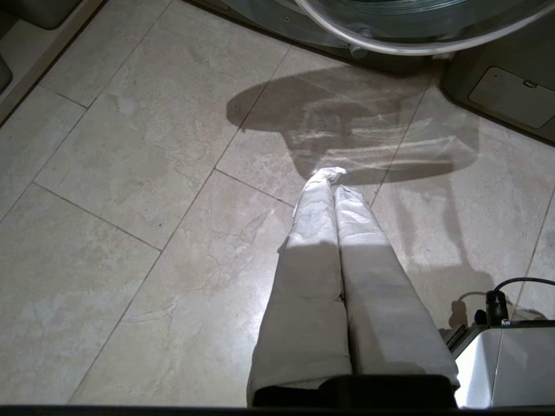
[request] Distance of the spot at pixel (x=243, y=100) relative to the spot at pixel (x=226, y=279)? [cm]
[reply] 40.4
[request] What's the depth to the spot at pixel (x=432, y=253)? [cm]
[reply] 73.0
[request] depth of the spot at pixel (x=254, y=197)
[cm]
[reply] 78.9
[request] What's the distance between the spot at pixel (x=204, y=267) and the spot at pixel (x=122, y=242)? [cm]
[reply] 17.9
